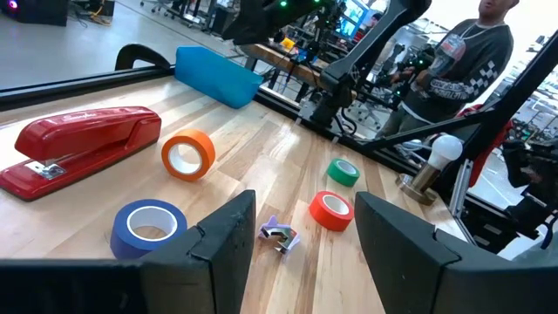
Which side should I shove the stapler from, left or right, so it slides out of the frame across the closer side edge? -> right
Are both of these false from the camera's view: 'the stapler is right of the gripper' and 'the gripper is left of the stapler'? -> yes
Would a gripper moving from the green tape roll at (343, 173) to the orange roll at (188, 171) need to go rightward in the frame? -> no
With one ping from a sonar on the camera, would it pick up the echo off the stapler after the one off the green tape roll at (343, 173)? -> no
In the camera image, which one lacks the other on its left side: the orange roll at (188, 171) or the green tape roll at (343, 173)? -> the orange roll
